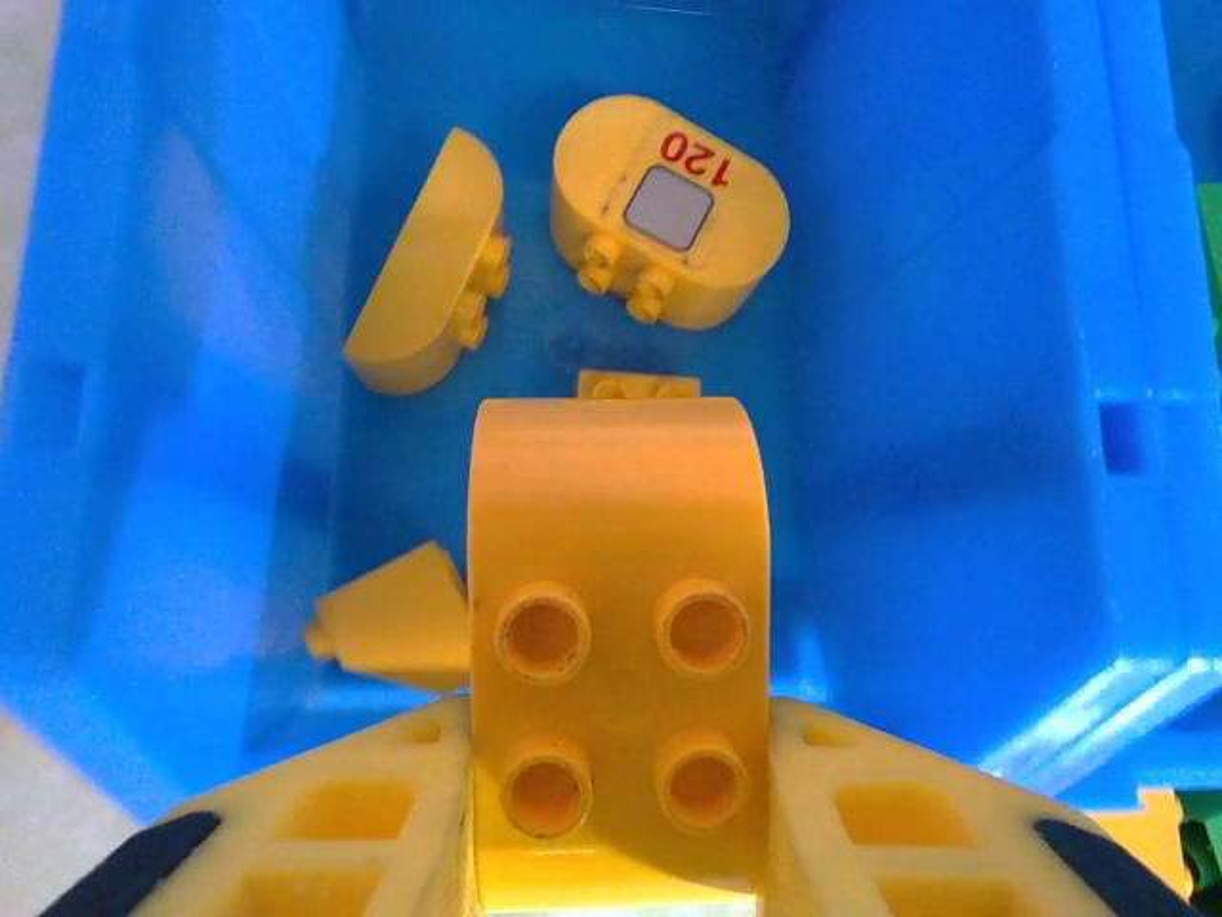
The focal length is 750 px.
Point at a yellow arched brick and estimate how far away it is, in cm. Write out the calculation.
Position in the image: (615, 554)
Edges: (471, 655), (767, 651)
Span in pixels = √((767 − 471)² + (655 − 651)²) = 296 px
True span ≈ 3.0 cm
Depth = focal length × true span ÷ span in pixels = 750 × 3.0 ÷ 296 = 7.6 cm
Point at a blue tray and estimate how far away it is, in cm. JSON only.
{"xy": [172, 383], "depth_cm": 11.0}
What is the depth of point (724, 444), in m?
0.080
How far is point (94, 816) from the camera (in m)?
0.179
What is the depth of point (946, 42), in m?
0.146
